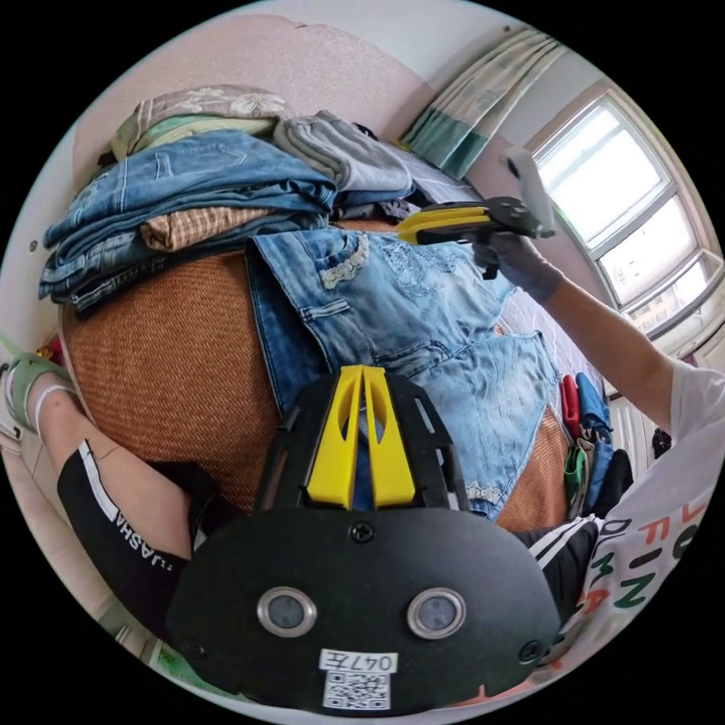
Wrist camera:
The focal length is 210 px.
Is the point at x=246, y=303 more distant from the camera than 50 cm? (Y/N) N.
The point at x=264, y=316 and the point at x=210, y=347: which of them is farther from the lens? The point at x=264, y=316.
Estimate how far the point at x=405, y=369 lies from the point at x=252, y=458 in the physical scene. 29.6 cm.
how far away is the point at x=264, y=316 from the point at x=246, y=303 4.6 cm.
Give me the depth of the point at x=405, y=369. 39.1 cm.
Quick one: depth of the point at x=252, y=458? 26.3 cm.
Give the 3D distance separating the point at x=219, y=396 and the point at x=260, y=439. 9.0 cm.
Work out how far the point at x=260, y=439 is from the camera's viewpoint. 27.6 cm.
